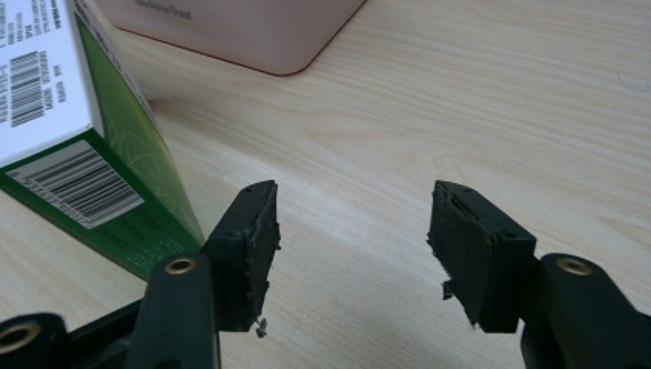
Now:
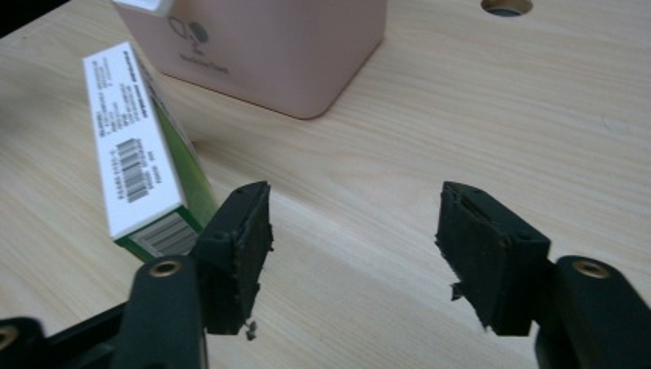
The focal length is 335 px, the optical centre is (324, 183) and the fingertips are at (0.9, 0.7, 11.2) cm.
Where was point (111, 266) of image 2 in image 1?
[33, 241]
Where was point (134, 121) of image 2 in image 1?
[42, 32]
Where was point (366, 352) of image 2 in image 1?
[354, 341]
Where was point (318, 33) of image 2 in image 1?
out of view
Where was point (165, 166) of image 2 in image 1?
[75, 84]
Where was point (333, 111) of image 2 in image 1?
[315, 67]
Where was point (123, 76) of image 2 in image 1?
out of view
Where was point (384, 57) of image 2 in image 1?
[373, 13]
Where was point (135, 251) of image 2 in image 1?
[24, 198]
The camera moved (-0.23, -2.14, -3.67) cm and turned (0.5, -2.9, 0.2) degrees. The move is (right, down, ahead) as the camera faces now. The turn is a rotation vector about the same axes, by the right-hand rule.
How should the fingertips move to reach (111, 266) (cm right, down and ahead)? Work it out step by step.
Match in image 1: (33, 241)
Lens distortion: small
With the camera's turn undone = (33, 241) rotated by (-0.5, 2.9, -0.2) degrees = (61, 243)
Shift in x = 61 - 111 = -50 px
Pixels from centre = 61 - 324 = -263 px
Depth = (focal length · move right - pixels from centre · move ahead) / shift = (335 · (-0.23) - (-263) · (-3.67)) / (-50) = (-77.05 - 965.21) / (-50) = -1042.26 / (-50) = 20.8 cm
Right of the camera ≈ -13.4 cm
Down from the camera ≈ 5.2 cm
Offset = (right, down, depth) - fingertips = (-13.4, 5.2, 20.8) - (0.9, 0.7, 11.2) = (-14.3, 4.5, 9.6) cm
Would closing now pinch that exact spot? no
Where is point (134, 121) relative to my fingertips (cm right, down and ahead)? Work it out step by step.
Match in image 1: (42, 32)
Lens distortion: small
With the camera's turn undone = (42, 32) rotated by (-0.5, 2.9, -0.2) degrees = (70, 42)
Shift in y = 42 - 121 = -79 px
Pixels from centre = 42 - 183 = -141 px
Depth = (focal length · move down - pixels from centre · move ahead) / shift = (335 · (-2.14) - (-141) · (-3.67)) / (-79) = (-716.9 - 517.47) / (-79) = -1234.37 / (-79) = 15.6 cm
Right of the camera = (x - centre x) · depth / focal length = (134 - 324) · 15.6 / 335 = -8.8 cm
Down from the camera = (y - centre y) · depth / focal length = (121 - 183) · 15.6 / 335 = -2.9 cm
Offset = (right, down, depth) - fingertips = (-8.8, -2.9, 15.6) - (0.9, 0.7, 11.2) = (-9.7, -3.6, 4.4) cm
Would closing now pinch that exact spot? no
